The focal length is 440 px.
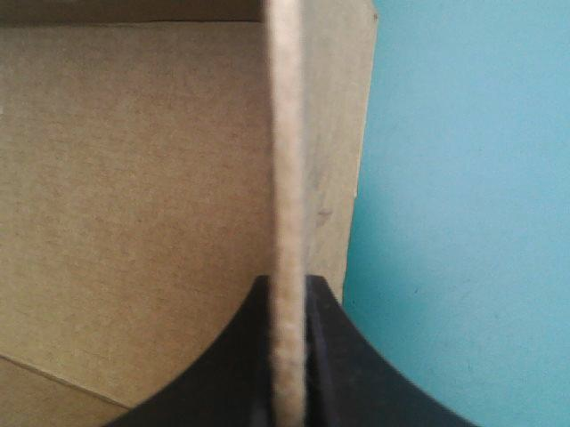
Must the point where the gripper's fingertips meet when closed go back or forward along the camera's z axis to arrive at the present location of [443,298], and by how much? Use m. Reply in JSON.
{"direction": "forward", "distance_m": 0.174}

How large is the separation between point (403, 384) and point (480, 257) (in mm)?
251

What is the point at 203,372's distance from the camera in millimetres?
74

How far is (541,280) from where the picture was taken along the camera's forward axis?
28.6 cm

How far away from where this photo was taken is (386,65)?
1.091 feet

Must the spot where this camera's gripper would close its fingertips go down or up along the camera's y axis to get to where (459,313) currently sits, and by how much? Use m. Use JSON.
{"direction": "down", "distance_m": 0.048}

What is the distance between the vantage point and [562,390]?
0.893ft

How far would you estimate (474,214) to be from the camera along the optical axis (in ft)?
0.990

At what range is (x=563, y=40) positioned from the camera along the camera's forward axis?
1.019ft

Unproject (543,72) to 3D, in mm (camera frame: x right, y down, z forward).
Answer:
(181, -84, 309)

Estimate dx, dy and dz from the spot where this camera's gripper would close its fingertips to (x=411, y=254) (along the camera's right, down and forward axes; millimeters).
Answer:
(87, 11, 184)

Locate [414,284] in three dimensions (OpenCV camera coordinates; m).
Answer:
(0.089, 0.063, 0.302)

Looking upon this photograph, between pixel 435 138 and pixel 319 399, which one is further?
pixel 435 138

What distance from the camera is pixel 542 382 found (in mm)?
275

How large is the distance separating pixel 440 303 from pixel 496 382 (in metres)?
0.057

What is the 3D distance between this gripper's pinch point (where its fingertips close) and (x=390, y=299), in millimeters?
200

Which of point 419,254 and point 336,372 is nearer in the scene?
point 336,372

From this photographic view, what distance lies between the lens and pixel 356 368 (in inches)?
3.00

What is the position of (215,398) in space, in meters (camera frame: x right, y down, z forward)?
(-0.010, 0.031, 0.066)

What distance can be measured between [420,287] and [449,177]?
79 millimetres

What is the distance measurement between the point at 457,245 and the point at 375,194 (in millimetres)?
65

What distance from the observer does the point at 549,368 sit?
0.905ft

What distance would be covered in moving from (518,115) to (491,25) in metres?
0.071

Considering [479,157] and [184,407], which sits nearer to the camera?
[184,407]
